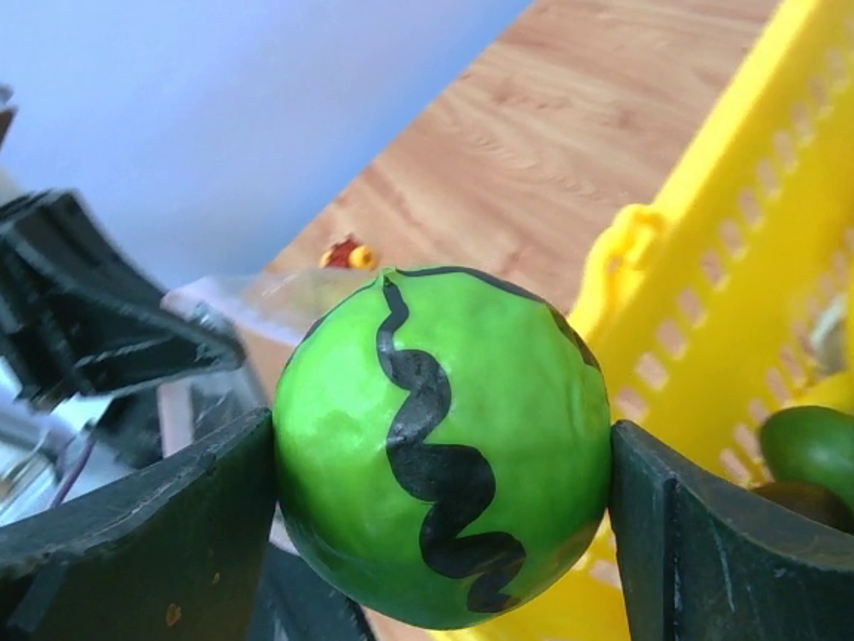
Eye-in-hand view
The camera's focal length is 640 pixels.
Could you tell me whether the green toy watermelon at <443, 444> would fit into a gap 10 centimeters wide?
Yes
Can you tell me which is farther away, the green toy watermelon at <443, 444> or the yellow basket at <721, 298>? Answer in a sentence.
In this photo, of the green toy watermelon at <443, 444> and the yellow basket at <721, 298>, the more distant one is the yellow basket.
